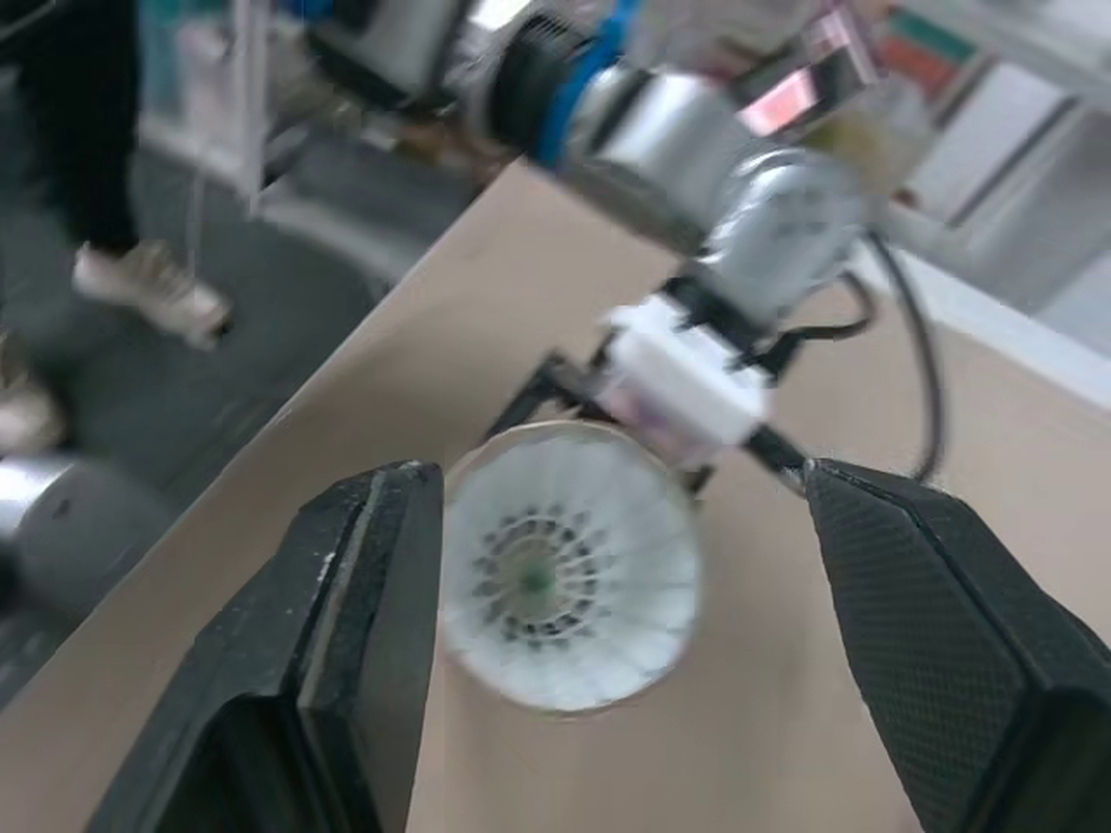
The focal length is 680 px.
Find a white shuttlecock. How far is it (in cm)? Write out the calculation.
Location: (573, 556)
Opposite edges: (572, 422), (572, 712)
Size in pixels = 712 − 422 = 290 px
True size ≈ 7.3 cm
Depth = focal length × true size / size in pixels = 680 × 7.3 / 290 = 17.1 cm
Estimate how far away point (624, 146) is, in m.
0.261
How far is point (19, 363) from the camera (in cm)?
97.8
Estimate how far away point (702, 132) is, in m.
0.258
